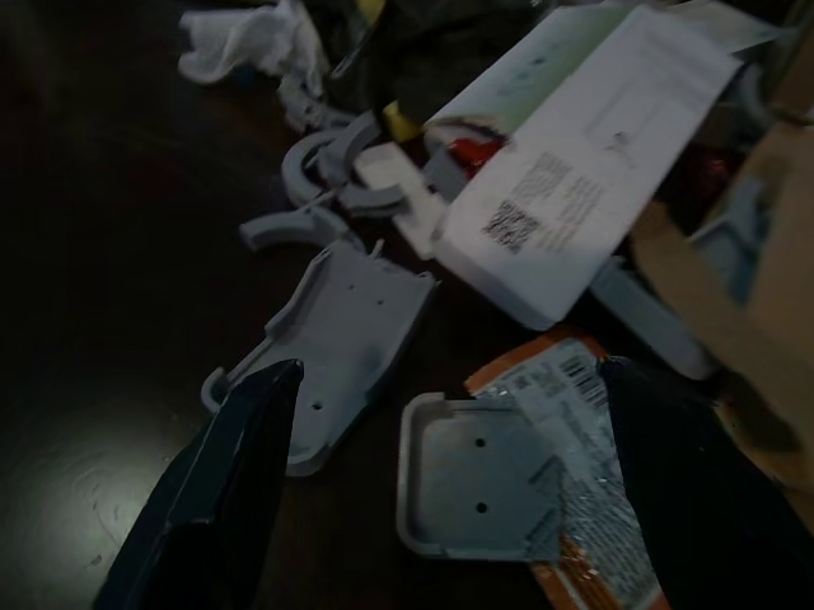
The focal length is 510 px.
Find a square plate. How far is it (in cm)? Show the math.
Position in the image: (476, 478)
Edges: (397, 475), (561, 480)
Apparent span = sqrt((561 - 397)^2 + (480 - 475)^2) = 164 px
Actual span ≈ 4.8 cm
Depth = focal length * actual span / apparent span = 510 * 4.8 / 164 = 14.9 cm
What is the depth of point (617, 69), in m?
0.218
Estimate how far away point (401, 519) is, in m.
0.144
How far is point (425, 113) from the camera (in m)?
0.257
